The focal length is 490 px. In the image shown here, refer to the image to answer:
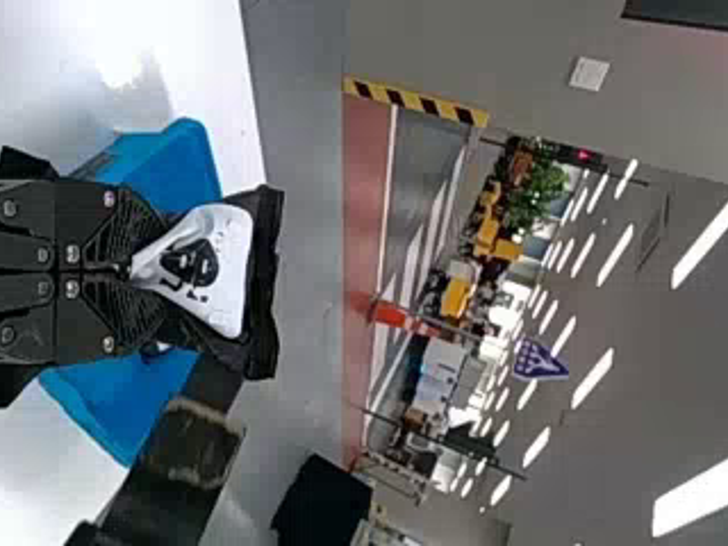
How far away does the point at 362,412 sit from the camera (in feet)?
21.38

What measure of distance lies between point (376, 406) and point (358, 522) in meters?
2.81

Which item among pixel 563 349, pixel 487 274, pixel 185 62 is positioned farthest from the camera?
pixel 487 274

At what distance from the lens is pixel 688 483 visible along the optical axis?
3.26 meters

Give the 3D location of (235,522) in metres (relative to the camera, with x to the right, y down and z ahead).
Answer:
(-0.934, 1.811, 3.495)

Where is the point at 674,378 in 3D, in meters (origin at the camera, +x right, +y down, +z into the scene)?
(2.497, 0.856, 4.167)

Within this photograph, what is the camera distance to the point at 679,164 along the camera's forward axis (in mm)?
2264

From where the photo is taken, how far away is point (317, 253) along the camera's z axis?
3.20m

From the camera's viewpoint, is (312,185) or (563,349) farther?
(563,349)

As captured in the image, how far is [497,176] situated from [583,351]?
203.43 inches

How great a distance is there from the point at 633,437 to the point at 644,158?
303.1 centimetres

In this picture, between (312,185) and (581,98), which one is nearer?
(581,98)

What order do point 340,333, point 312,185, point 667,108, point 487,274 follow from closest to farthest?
point 667,108 → point 312,185 → point 340,333 → point 487,274

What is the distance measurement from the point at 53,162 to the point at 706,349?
4.57m

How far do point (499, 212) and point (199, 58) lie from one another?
34.593ft

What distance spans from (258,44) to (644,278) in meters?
5.22

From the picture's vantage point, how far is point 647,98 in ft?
6.98

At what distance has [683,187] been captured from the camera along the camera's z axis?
5675mm

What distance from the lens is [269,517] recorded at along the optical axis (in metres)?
4.33

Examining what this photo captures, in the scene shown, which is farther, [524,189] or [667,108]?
[524,189]

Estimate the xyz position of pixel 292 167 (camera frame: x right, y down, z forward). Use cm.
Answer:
(-36.4, -53.4, 245.8)

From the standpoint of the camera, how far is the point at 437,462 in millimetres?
8035

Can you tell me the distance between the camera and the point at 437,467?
8003 millimetres
